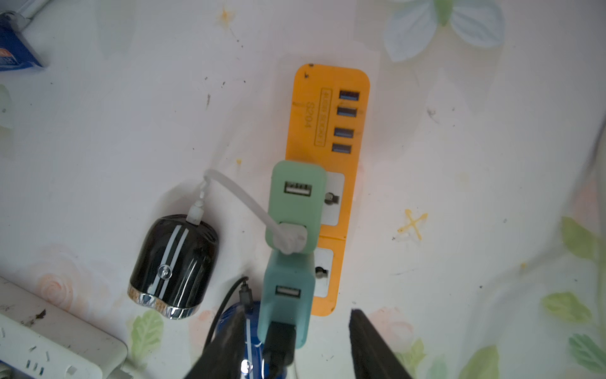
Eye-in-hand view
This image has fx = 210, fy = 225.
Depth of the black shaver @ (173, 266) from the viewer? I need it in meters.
The black shaver @ (173, 266) sits about 0.162 meters away.
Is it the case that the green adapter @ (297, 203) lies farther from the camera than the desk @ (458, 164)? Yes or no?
no
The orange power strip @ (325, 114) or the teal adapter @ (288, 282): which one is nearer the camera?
It looks like the teal adapter is nearer.
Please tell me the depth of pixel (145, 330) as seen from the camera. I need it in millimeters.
203 millimeters, roughly.
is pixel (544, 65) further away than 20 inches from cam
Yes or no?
no
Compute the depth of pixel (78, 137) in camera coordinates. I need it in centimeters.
Roughly 18.4 centimeters.
